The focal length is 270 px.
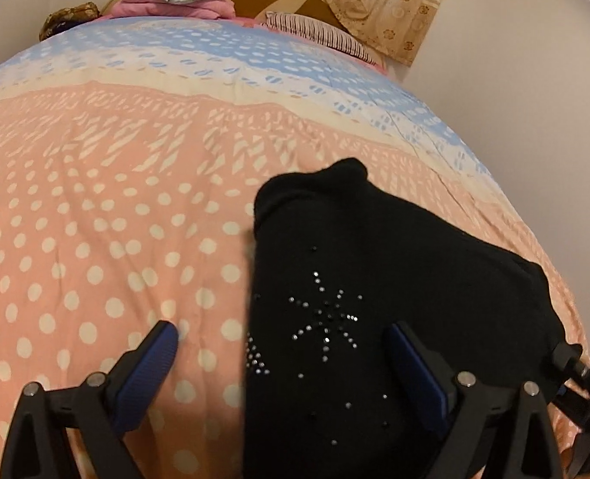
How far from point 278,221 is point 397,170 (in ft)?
0.753

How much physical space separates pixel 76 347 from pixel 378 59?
1772 millimetres

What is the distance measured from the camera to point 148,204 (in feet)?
0.467

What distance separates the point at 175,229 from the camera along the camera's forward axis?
0.136m

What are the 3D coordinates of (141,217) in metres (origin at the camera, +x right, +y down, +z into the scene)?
(-0.087, -0.013, 0.133)

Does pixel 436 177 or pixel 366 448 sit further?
pixel 436 177

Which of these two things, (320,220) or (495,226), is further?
(495,226)

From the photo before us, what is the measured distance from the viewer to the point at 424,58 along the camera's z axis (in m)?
1.552

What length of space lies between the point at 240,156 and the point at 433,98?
2.111 metres

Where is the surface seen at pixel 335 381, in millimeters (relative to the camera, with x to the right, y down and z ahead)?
(16, 54, 91)

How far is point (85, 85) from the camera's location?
8.17 inches

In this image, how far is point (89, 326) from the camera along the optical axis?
0.083m

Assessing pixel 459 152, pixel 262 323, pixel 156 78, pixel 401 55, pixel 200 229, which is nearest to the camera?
pixel 262 323

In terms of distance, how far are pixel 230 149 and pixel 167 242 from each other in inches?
4.39

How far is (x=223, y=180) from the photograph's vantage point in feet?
0.589

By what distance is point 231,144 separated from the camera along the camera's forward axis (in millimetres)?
213

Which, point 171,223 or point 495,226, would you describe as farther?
point 495,226

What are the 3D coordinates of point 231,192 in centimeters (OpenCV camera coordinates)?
(-4.2, -3.2, 17.3)

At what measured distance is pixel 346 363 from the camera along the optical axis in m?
0.097

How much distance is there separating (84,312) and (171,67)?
363 millimetres

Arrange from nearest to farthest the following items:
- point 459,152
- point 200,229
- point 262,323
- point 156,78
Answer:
point 262,323, point 200,229, point 156,78, point 459,152

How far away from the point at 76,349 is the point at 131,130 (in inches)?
7.39

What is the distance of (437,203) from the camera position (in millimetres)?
303
